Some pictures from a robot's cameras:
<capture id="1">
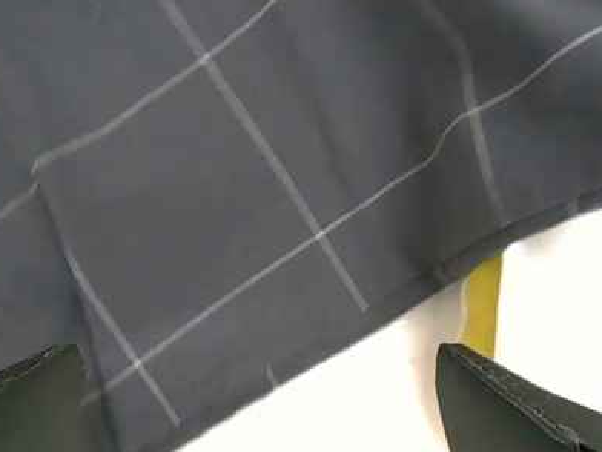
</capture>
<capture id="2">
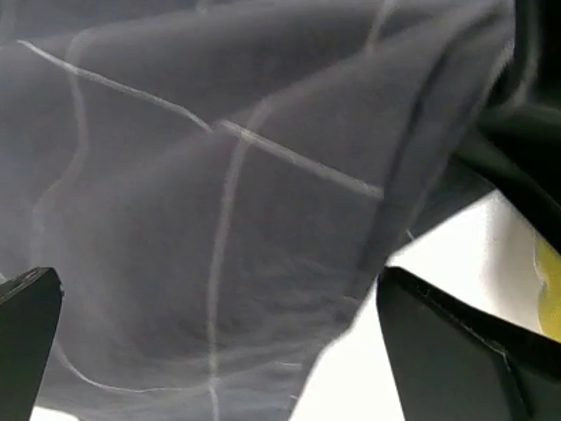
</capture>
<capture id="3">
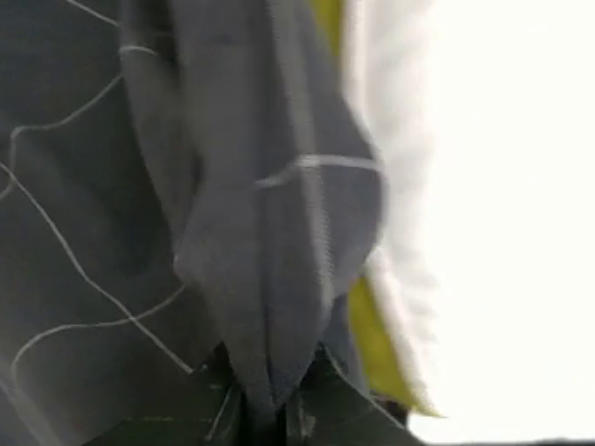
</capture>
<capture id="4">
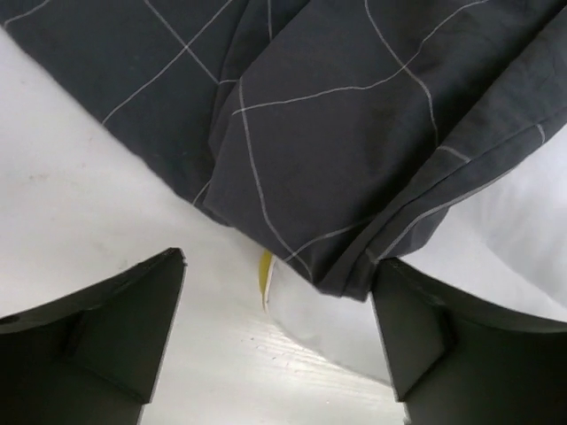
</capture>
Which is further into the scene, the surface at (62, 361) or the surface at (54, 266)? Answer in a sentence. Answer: Of the surface at (62, 361) and the surface at (54, 266), the camera is farther from the surface at (54, 266).
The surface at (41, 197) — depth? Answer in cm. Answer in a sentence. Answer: The surface at (41, 197) lies at roughly 27.0 cm from the camera.
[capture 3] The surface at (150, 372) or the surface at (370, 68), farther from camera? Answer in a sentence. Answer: From the camera's viewpoint, the farther of the surface at (150, 372) and the surface at (370, 68) is the surface at (150, 372).
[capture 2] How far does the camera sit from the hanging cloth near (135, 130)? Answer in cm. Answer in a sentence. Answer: The range from the camera to the hanging cloth near (135, 130) is 25.9 cm.
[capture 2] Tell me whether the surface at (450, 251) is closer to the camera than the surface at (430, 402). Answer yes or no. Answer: No.
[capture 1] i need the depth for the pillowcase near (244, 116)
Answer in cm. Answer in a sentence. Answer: From the lens, the pillowcase near (244, 116) is about 26.3 cm away.
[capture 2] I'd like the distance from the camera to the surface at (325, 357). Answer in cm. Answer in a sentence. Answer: The distance from the camera to the surface at (325, 357) comes out to 28.0 cm.
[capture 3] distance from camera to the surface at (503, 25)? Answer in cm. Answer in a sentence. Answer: In camera coordinates, the surface at (503, 25) has a depth of 18.9 cm.
